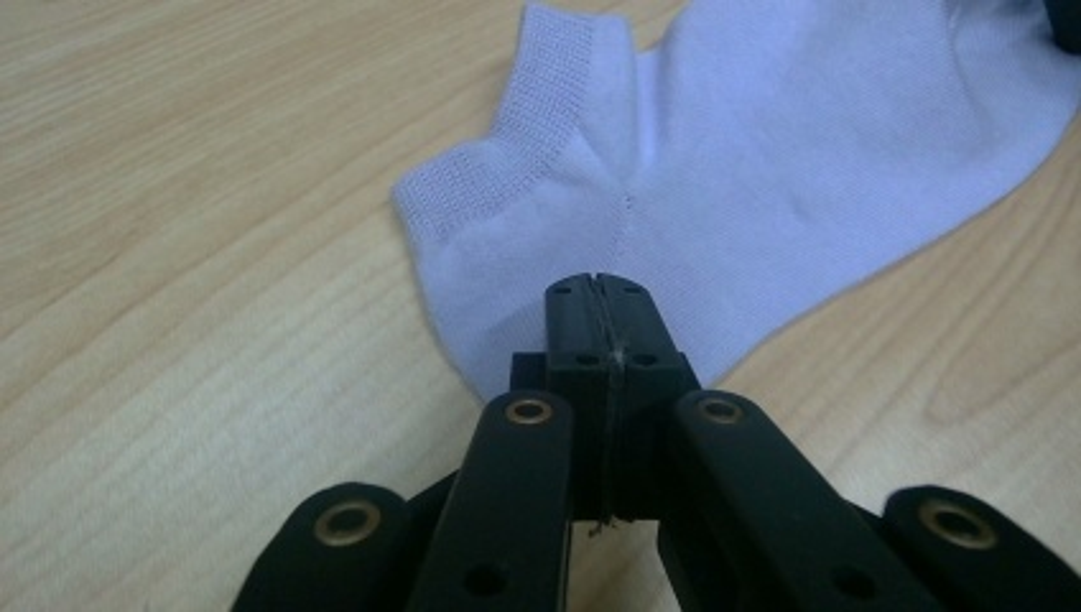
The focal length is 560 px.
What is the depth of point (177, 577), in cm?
9.6
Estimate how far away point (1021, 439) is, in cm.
10.8
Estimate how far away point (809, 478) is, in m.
0.059
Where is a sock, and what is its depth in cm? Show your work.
Location: (730, 167)
Endpoints: (400, 211), (1040, 159)
Size in the image = sqrt((1040 - 400)^2 + (211 - 159)^2) = 642 px
Physical size ≈ 14.5 cm
Depth = focal length * physical size / size in the image = 560 * 14.5 / 642 = 12.6 cm
